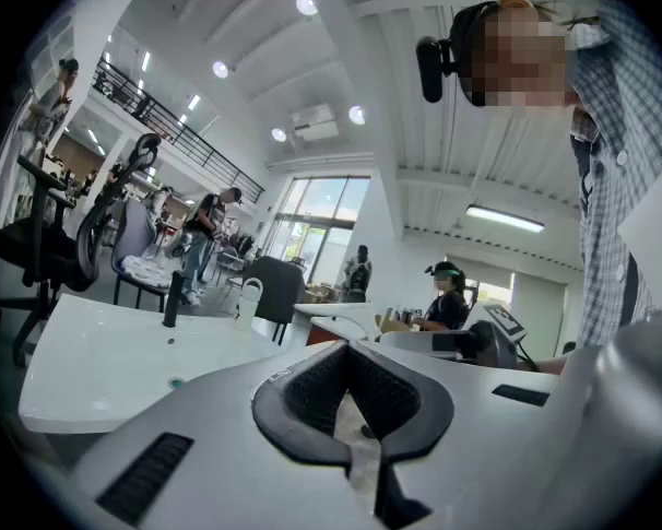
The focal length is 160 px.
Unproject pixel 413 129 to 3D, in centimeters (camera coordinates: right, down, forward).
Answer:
(88.9, -150.6, 138.2)

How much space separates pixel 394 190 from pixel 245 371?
2630mm

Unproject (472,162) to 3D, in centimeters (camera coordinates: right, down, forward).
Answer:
(166.0, -122.4, 136.7)

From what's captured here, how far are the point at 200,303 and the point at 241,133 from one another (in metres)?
5.688

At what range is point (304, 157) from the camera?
4.991 meters

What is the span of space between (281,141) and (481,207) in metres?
6.286

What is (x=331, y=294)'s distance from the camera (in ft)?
12.252

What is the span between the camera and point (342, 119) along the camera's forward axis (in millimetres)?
3621

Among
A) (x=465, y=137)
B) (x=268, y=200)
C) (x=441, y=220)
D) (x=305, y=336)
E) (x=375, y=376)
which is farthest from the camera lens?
(x=268, y=200)

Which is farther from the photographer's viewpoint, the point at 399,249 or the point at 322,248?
the point at 322,248

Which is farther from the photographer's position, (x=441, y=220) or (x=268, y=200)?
(x=268, y=200)

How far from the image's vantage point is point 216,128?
143.38 inches

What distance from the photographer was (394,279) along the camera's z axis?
359.1 cm

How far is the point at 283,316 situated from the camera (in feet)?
3.707

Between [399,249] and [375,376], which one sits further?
[399,249]

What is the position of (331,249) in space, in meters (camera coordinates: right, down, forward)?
(0.014, -0.414, 4.455)

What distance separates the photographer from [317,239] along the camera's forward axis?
4.719 meters

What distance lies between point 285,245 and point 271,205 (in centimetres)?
167.0

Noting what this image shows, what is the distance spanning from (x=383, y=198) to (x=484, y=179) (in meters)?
2.746

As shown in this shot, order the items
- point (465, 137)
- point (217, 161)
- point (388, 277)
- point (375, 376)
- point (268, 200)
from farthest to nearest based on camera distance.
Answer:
point (268, 200) > point (217, 161) > point (388, 277) > point (465, 137) > point (375, 376)

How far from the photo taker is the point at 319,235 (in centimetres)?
472.5

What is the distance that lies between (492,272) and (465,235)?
1.116 m

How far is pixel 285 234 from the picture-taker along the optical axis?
5174mm
